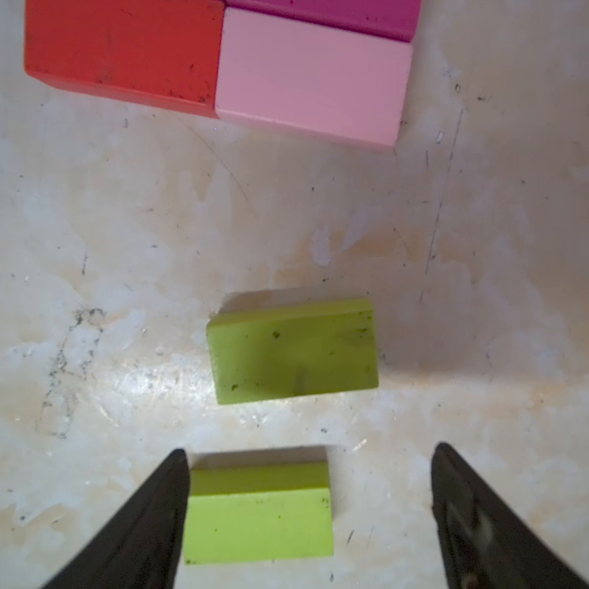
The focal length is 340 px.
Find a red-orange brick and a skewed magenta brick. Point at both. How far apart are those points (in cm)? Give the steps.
Red-orange brick: at (120, 40), depth ≈ 10.7 cm
Skewed magenta brick: at (374, 6), depth ≈ 10.6 cm
Gap in the image plane ≈ 8.0 cm
Depth gap = 10.7 − 10.6 = 0.1 cm
Straight-line distance = √(gap in the image plane² + depth gap²) = √(8.0² + 0.1²) = 8.0 cm
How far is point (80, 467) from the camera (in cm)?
14.6
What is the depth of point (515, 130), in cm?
12.7
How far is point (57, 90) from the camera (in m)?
0.12
